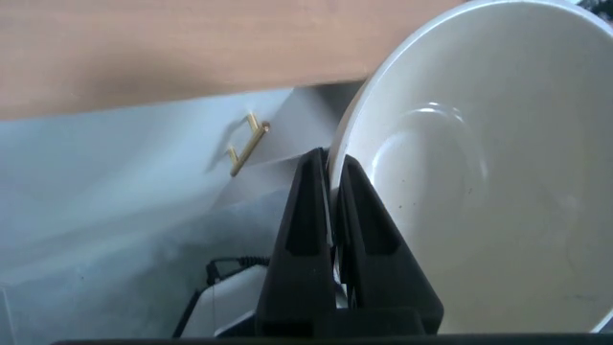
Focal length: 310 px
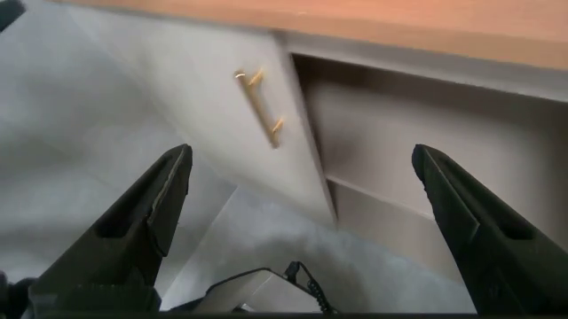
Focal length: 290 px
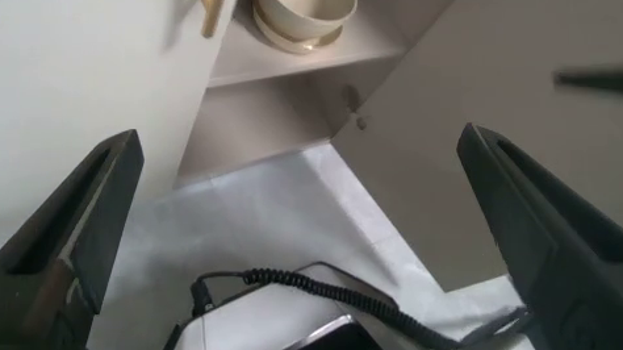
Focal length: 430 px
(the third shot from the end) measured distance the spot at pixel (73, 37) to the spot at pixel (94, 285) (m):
0.765
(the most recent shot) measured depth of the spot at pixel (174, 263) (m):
0.805
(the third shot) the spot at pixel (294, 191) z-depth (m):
0.997
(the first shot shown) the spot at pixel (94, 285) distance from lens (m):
0.754
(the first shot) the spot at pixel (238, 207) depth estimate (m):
1.011
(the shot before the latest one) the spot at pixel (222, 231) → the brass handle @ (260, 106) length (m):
0.696
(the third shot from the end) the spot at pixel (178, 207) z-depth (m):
0.580
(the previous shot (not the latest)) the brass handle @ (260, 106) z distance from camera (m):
0.426
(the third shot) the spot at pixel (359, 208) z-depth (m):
1.052
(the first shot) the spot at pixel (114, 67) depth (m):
0.190
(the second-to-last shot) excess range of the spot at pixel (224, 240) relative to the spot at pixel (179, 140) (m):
0.212
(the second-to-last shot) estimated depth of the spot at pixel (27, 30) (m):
0.466
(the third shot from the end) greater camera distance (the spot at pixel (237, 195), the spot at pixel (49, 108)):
spot at pixel (237, 195)
